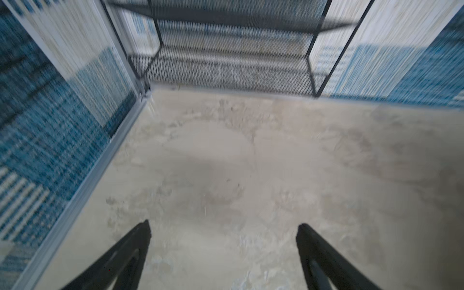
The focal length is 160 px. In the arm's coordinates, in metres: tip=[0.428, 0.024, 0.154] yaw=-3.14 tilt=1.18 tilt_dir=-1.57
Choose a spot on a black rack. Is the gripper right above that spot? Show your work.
Black rack: pixel (228, 57)
Where the gripper would land: (225, 262)
Offset right in the image ~ 0.009 m
Offset up in the image ~ 0.343 m
Image right, in the arm's axes = (cos(yaw), sin(yaw)) = (cos(-3.14), sin(-3.14)) = (-1.000, -0.002)
Image up, in the arm's axes = (-sin(yaw), cos(yaw)) = (0.002, -1.000)
Move = offset right * image right + offset up * image up = 0.009 * (-1.000, -0.002) + 0.343 * (0.002, -1.000) = (-0.008, -0.343) m
Target = tip + move = (0.428, 0.024) + (-0.008, -0.343) = (0.420, -0.319) m
Distance to move = sqrt((-0.008)**2 + (-0.343)**2) = 0.343 m
Lined up (within 0.02 m)? 0.343 >= 0.02, so no
